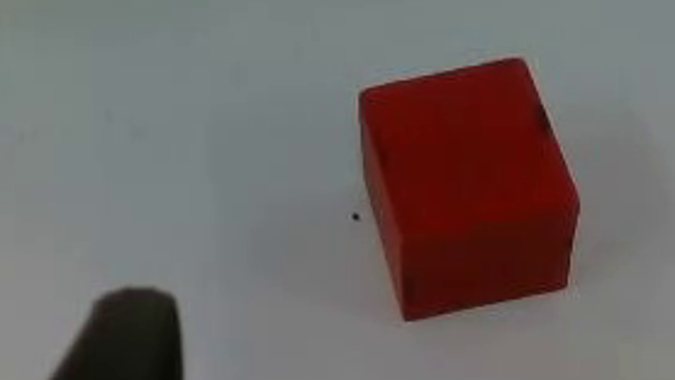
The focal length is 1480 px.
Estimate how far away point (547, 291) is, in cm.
42.7
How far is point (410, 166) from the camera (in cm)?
40.3
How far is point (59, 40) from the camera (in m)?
0.505
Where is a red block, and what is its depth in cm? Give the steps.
Location: (473, 193)
Edges: (448, 74), (495, 300)
Size in the image = sqrt((495 - 448)^2 + (300 - 74)^2) = 231 px
Actual size: about 6.5 cm
Distance from the camera = focal length * actual size / size in the image = 1480 * 6.5 / 231 = 41.6 cm
